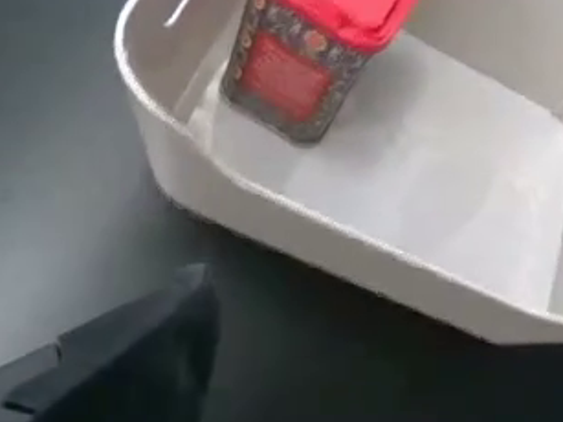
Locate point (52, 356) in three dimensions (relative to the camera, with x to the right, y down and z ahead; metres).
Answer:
(-0.026, 0.017, 0.076)

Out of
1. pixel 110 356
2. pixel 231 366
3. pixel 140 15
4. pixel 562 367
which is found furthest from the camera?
pixel 562 367

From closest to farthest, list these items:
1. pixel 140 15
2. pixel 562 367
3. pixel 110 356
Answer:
pixel 110 356
pixel 140 15
pixel 562 367

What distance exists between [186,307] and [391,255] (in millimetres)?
106

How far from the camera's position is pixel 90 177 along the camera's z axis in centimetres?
23.2

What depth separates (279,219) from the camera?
19.6cm

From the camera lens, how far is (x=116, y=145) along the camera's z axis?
0.238m

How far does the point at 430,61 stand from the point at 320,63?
0.105 metres

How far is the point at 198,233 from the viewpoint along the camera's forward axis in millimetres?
233

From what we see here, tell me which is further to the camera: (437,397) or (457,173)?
(457,173)

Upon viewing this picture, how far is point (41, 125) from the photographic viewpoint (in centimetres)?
23.4

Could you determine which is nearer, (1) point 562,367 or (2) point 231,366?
(2) point 231,366

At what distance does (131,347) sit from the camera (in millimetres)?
79

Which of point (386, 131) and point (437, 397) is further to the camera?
point (386, 131)

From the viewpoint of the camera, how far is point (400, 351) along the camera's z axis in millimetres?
235

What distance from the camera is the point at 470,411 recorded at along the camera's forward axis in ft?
0.765

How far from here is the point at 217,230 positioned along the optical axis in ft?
0.772

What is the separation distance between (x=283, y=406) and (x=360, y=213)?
8.1cm

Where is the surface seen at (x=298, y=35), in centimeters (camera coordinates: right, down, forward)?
(0.6, -5.6, 18.9)

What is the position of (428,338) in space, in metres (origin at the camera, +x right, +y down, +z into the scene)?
(0.061, 0.053, 0.239)

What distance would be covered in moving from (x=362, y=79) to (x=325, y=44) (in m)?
0.086

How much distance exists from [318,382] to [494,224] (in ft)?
0.348

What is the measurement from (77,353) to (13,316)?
15.1 centimetres
